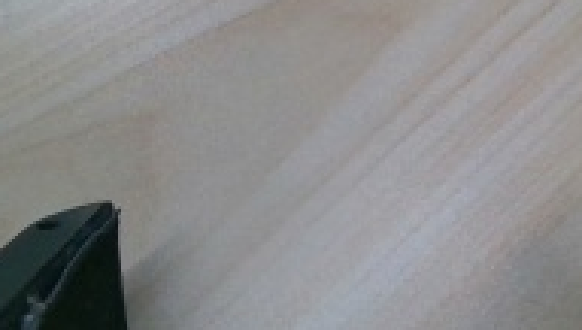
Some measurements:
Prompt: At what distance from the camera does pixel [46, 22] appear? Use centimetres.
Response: Depth: 13.7 centimetres.

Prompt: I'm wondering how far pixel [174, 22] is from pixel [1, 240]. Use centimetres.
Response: About 5.4 centimetres.

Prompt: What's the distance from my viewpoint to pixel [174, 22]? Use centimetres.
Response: 13.6 centimetres.

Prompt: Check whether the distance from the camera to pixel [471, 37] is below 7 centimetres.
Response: No

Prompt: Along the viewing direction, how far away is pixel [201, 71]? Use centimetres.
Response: Maybe 13.0 centimetres.

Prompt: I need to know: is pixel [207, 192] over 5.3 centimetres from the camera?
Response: Yes

